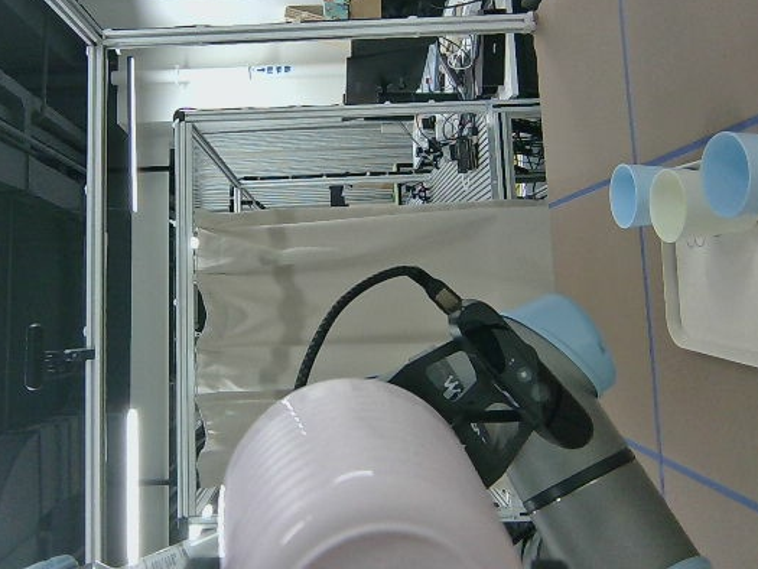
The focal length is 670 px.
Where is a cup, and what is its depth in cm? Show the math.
Pixel: (739, 161)
Edge pixels: (740, 133), (740, 214)
Apparent size = 214 − 133 = 81 px
Physical size ≈ 6.8 cm
Depth = focal length × physical size ÷ apparent size = 670 × 6.8 ÷ 81 = 56.2 cm
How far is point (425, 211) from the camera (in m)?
1.899
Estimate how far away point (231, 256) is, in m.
1.911
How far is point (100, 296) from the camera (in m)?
1.320
